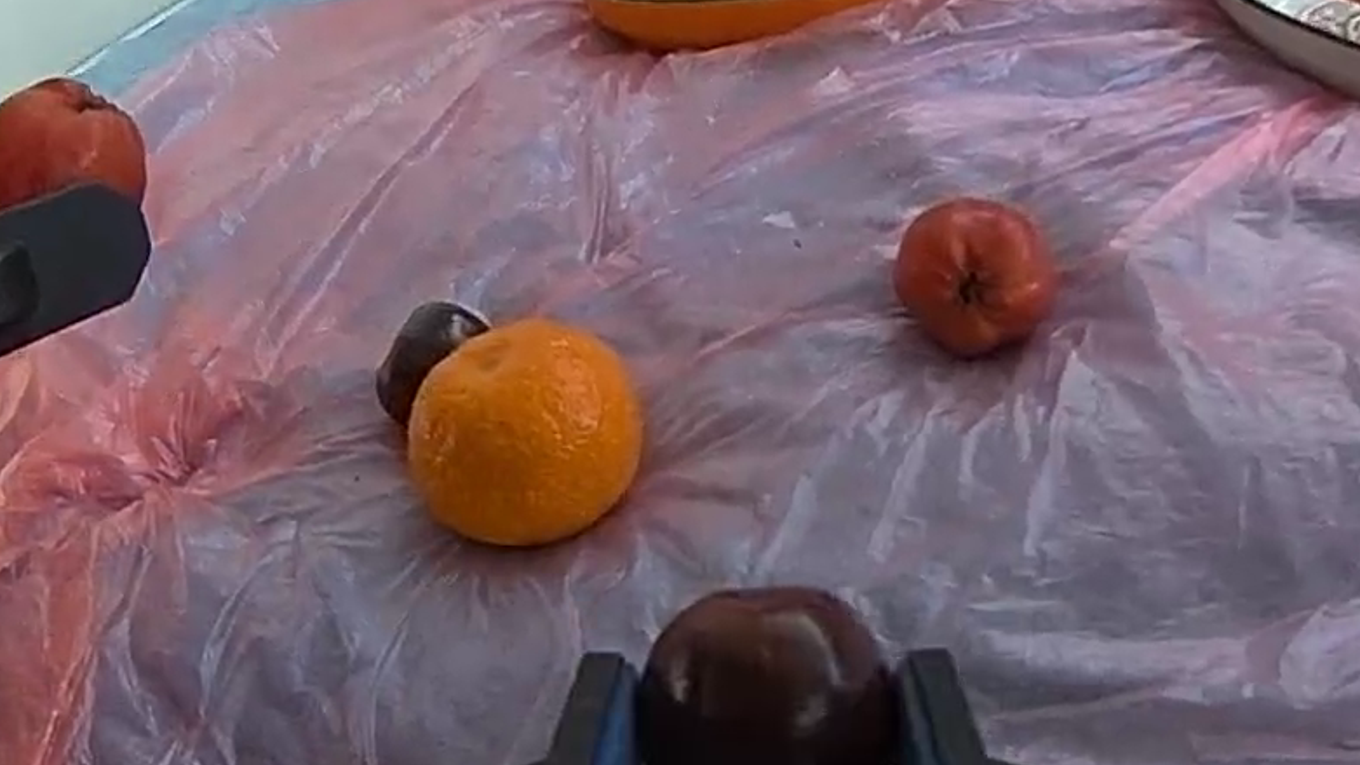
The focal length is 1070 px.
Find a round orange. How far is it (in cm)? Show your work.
Position in the image: (526, 426)
Endpoints: (408, 433), (641, 433)
Apparent size = 641 − 408 = 233 px
Actual size ≈ 4.5 cm
Distance = focal length × actual size ÷ apparent size = 1070 × 4.5 ÷ 233 = 20.7 cm
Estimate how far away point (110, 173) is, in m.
0.135
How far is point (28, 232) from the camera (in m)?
0.121
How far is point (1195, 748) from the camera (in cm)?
13.9
